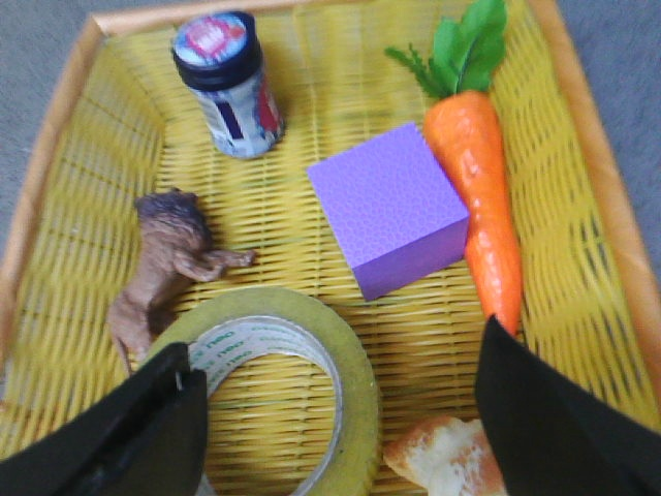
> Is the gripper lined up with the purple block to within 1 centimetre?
no
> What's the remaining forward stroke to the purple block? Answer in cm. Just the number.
13
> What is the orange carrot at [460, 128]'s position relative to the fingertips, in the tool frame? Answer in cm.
right by 7, up by 3, forward by 18
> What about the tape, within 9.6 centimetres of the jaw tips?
no
